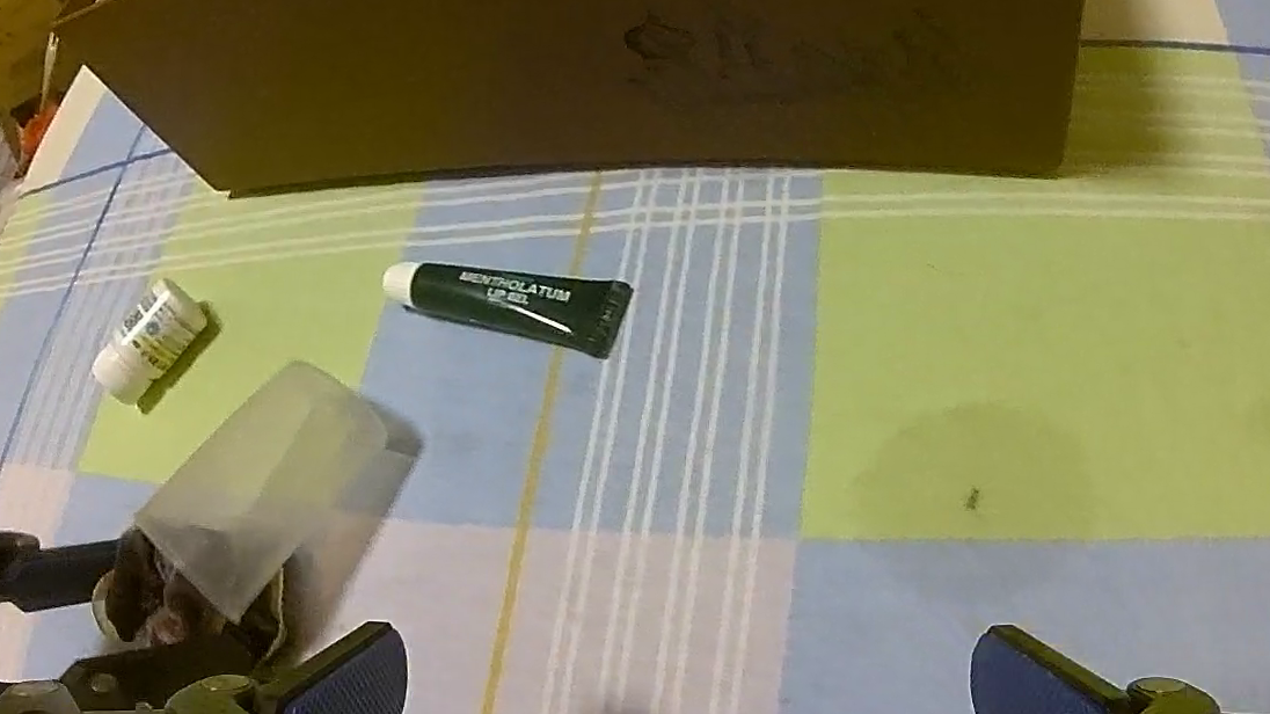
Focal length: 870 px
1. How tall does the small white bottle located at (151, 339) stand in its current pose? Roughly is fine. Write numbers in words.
three centimetres
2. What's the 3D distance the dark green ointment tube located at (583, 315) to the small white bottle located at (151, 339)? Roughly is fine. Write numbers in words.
eighteen centimetres
